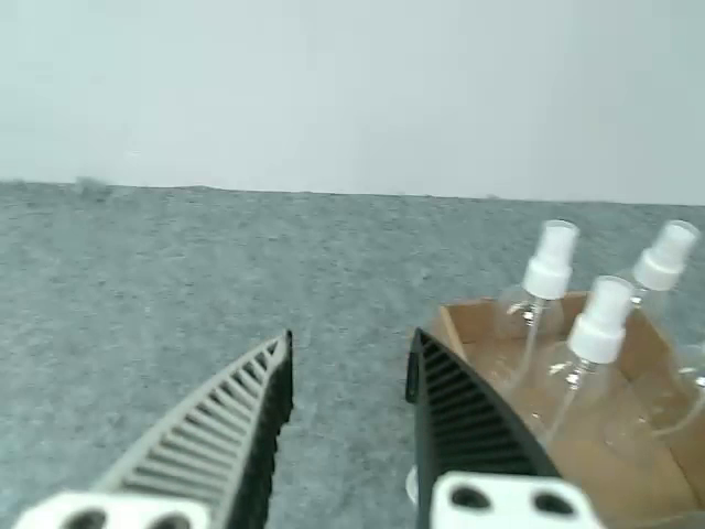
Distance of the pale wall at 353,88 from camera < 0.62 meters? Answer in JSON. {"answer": true}
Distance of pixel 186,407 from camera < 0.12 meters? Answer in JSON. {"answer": true}
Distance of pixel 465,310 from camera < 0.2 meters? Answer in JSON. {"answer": false}
